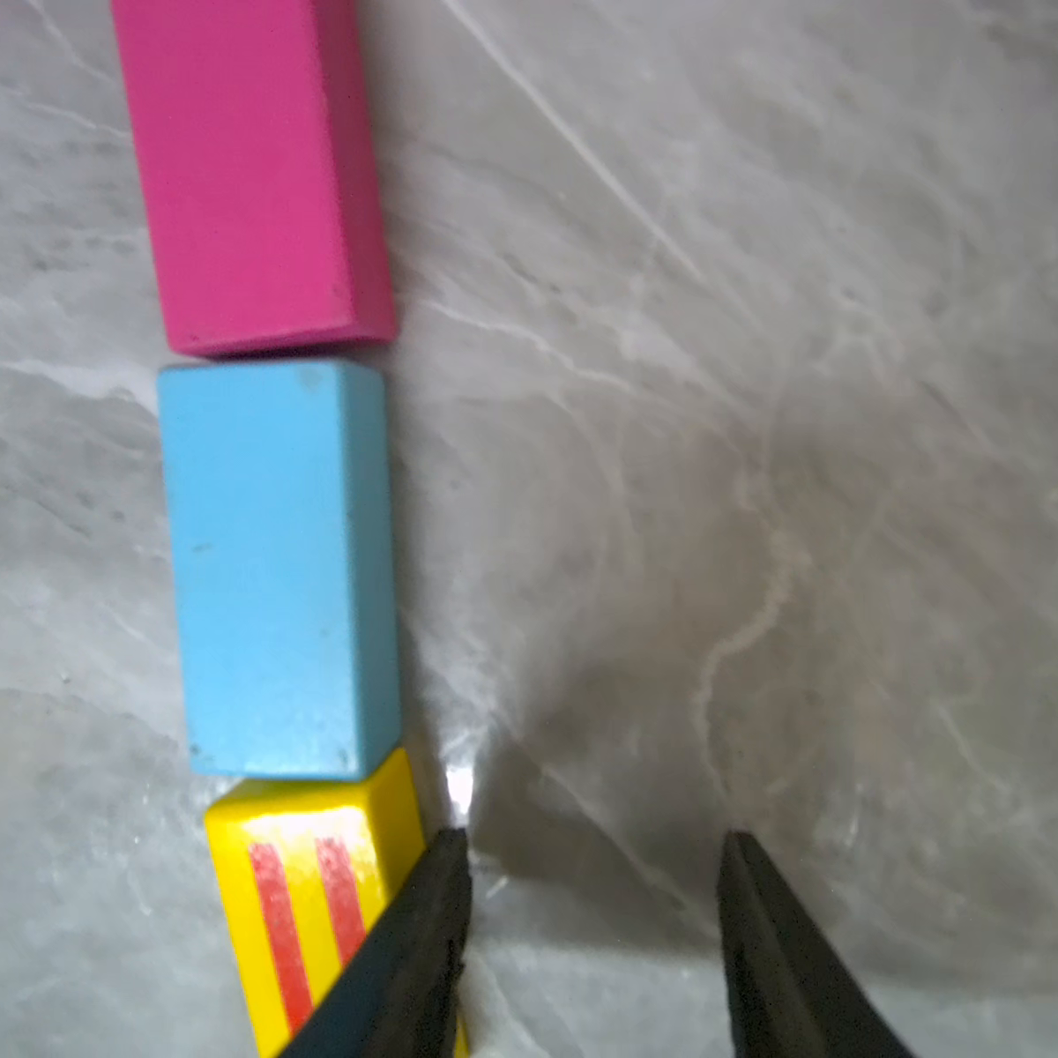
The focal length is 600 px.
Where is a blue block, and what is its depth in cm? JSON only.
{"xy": [274, 435], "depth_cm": 8.5}
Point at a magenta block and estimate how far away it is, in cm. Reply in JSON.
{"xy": [244, 75], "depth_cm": 7.9}
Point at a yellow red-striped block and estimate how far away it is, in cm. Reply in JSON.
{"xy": [315, 846], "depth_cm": 9.2}
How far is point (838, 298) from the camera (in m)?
0.09
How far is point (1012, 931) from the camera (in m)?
0.10
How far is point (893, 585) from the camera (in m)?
0.09
